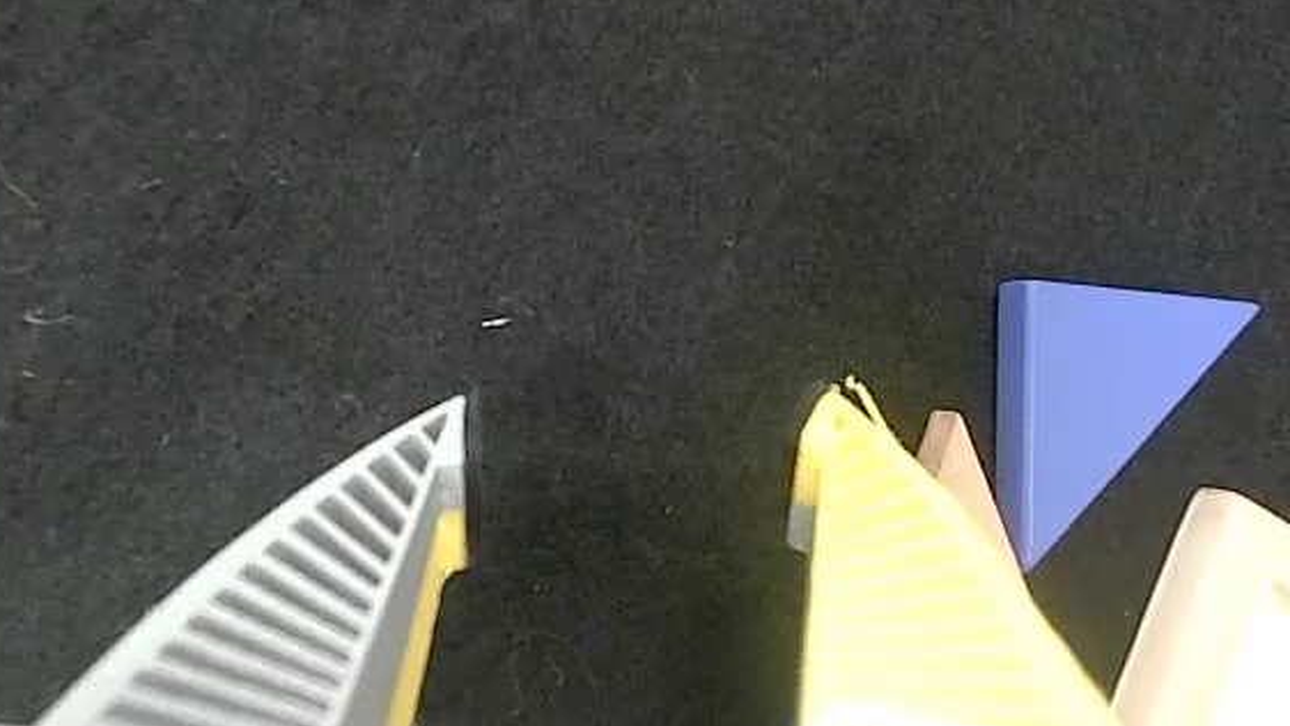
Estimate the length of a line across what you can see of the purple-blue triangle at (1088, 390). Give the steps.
Actual size ≈ 3.3 cm
Endpoints: (997, 311), (1147, 442)
Size in pixels = √((1147 − 997)² + (442 − 311)²) = 199 px
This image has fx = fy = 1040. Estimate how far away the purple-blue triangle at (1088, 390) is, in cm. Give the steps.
Distance = focal length × actual size ÷ size in pixels = 1040 × 3.3 ÷ 199 = 17.2 cm
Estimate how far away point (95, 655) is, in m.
0.141
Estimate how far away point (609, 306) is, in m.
0.162
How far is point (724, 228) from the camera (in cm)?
16.8
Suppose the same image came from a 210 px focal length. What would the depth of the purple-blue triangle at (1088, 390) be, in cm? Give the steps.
Distance = focal length × actual size ÷ size in pixels = 210 × 3.3 ÷ 199 = 3.5 cm
